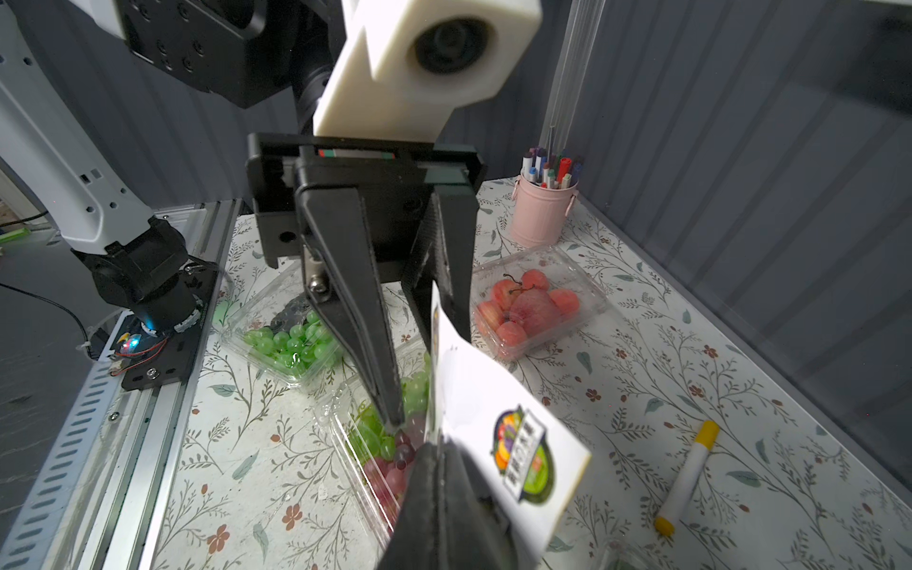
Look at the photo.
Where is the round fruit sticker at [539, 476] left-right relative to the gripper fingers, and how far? right 0.021 meters
